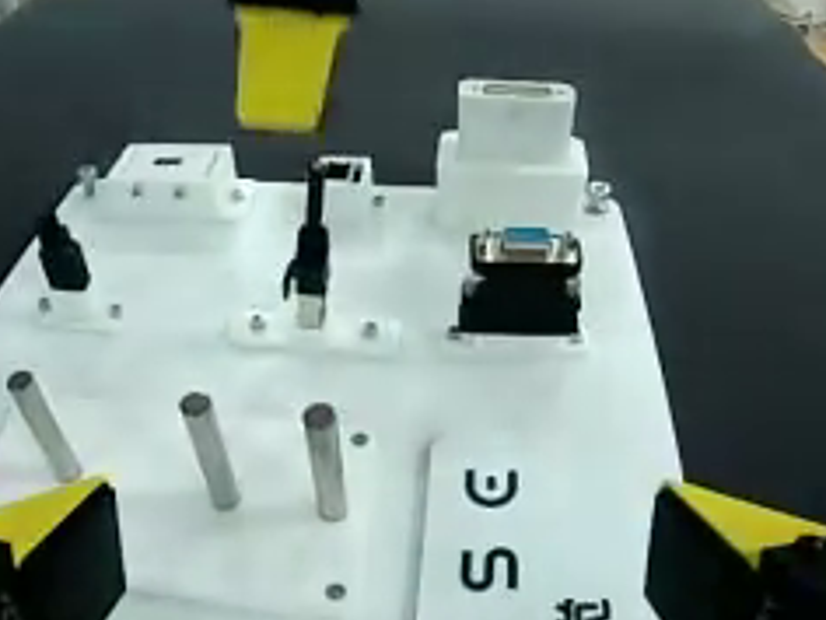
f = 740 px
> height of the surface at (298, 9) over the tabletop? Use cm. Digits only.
13.1
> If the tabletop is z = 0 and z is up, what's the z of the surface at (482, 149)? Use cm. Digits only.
4.1
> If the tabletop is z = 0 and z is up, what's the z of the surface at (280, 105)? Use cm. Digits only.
10.4
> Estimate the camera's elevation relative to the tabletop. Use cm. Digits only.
18.1
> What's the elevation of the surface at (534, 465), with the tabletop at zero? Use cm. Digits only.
0.0
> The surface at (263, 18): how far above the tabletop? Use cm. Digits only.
12.9
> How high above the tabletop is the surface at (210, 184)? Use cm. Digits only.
2.4
